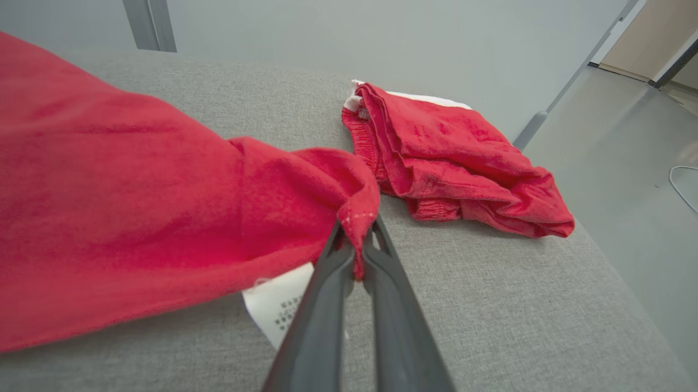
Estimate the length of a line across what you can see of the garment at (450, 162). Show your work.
Physical size ≈ 14.5 cm
Opposite edges: (353, 142), (555, 185)
Size in pixels = √((555 − 353)² + (185 − 142)²) = 207 px
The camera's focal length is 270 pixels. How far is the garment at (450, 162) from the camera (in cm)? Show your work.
Distance from the camera = focal length × physical size / size in pixels = 270 × 14.5 / 207 = 18.9 cm
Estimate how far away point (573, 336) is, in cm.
16.2
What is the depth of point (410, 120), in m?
0.175
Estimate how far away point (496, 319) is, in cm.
15.7
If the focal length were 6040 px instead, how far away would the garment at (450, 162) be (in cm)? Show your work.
Distance from the camera = focal length × physical size / size in pixels = 6040 × 14.5 / 207 = 423.1 cm
